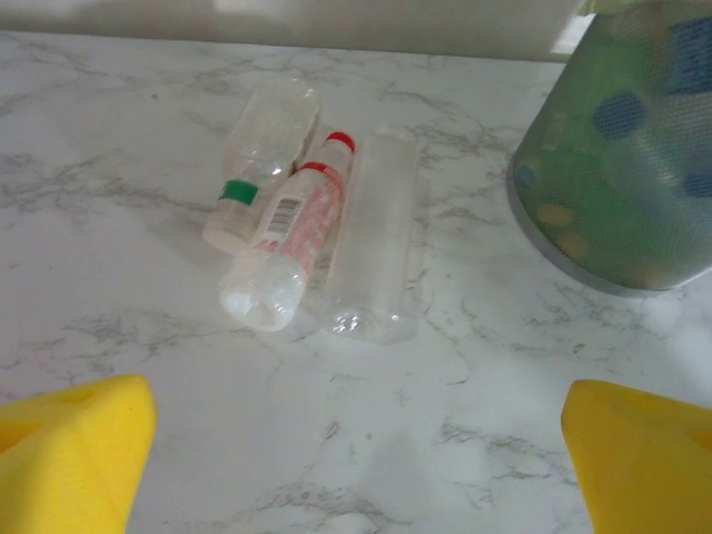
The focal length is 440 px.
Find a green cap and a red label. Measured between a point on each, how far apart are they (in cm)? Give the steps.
Green cap: pixel (239, 191), depth ≈ 33.7 cm
Red label: pixel (292, 239), depth ≈ 31.1 cm
Difference across the image ≈ 5.9 cm
Depth difference = 33.7 − 31.1 = 2.6 cm
Total distance = √(difference across the image² + depth difference²) = √(5.9² + 2.6²) = 6.4 cm
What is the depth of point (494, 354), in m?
0.36
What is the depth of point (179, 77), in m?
0.45
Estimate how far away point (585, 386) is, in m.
0.09
